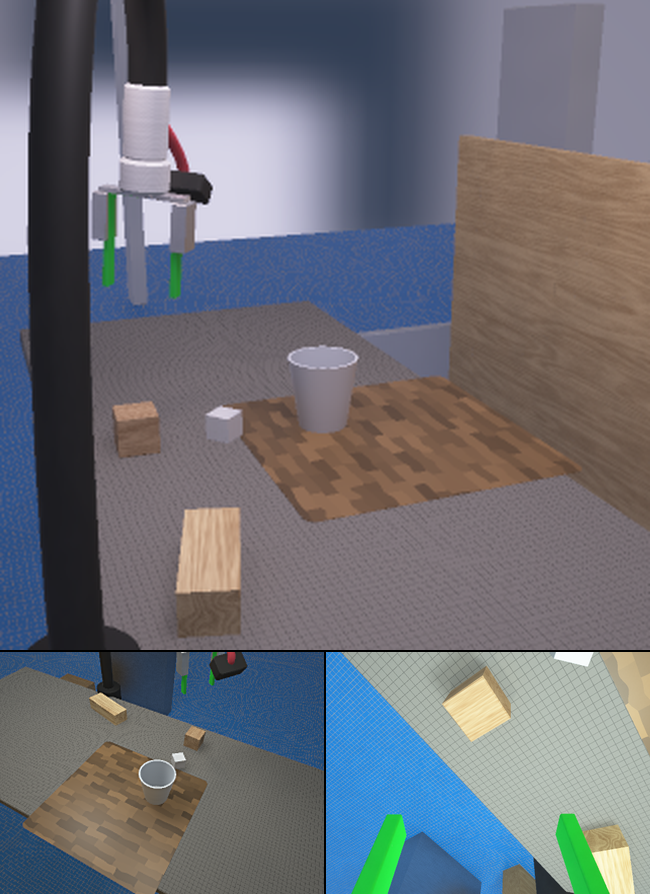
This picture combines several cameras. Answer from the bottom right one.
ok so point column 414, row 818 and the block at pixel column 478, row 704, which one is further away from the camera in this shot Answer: Point column 414, row 818.
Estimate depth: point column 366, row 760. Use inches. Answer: 45.5 inches.
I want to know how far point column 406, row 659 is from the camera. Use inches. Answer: 10.6 inches.
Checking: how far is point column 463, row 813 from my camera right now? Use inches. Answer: 50.7 inches.
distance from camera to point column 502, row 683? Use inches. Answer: 10.8 inches.
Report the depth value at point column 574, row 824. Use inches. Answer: 4.5 inches.
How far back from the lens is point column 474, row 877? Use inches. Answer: 60.6 inches.
